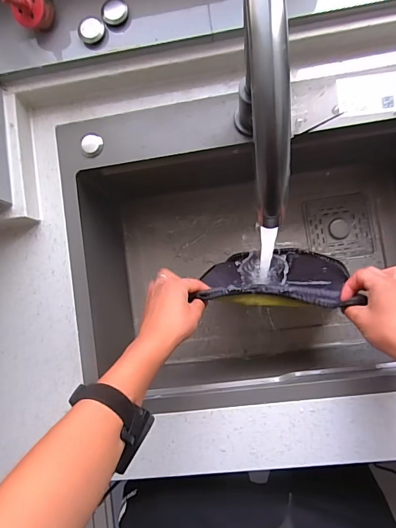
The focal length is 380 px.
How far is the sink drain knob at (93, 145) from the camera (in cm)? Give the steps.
Endpoints: (91, 133), (91, 157)
Real size ≈ 3.6 cm
Size in pixels = 157 - 133 = 24 px
Depth = focal length · real size / size in pixels = 380 · 3.6 / 24 = 57.0 cm
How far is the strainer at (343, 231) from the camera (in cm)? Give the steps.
Endpoints: (306, 234), (372, 223)
Real size ≈ 13.2 cm
Size in pixels = √((372 - 306)² + (234 - 223)²) = 67 px
Depth = focal length · real size / size in pixels = 380 · 13.2 / 67 = 74.9 cm
